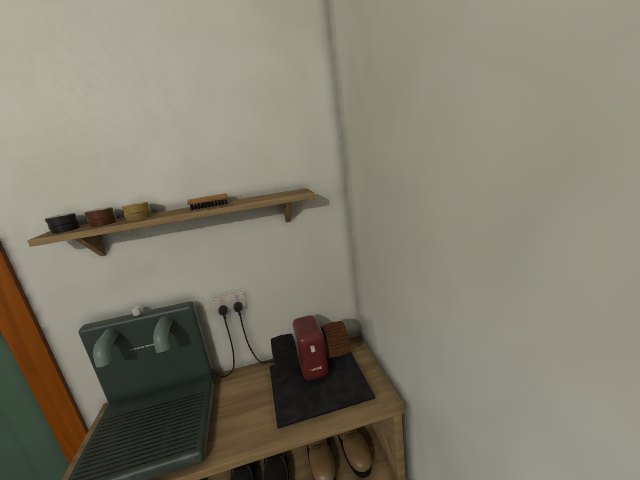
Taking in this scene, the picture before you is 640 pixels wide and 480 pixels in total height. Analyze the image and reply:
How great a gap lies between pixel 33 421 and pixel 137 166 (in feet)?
3.455

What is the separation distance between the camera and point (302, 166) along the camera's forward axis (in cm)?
114.5

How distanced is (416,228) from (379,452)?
1010 millimetres

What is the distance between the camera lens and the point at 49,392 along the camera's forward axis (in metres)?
1.126

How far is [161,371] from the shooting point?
3.790 feet

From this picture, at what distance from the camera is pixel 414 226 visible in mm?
749

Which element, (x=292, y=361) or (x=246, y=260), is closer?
(x=292, y=361)

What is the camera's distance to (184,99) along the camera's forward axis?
3.278 ft

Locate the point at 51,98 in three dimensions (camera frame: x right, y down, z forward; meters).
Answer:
(-0.800, -0.422, 0.918)

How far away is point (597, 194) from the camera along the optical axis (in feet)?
1.116

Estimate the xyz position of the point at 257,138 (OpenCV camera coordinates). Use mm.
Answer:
(-220, -357, 1083)

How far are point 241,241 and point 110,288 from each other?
486 millimetres

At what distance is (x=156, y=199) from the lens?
1.058 metres

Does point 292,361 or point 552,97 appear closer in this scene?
point 552,97

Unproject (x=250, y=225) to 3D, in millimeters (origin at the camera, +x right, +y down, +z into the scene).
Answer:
(-261, -55, 1158)

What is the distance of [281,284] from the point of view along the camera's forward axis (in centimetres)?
125.2

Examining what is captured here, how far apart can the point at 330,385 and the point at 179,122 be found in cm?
105.2

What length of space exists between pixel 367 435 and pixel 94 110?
156.8 cm

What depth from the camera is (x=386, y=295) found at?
1.019m

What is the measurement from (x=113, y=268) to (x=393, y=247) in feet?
3.159

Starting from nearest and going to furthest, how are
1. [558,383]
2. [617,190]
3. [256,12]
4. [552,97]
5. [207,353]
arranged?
[617,190]
[552,97]
[558,383]
[256,12]
[207,353]

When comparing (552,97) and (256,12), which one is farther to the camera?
(256,12)

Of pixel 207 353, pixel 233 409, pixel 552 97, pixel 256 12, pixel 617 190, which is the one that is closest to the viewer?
pixel 617 190
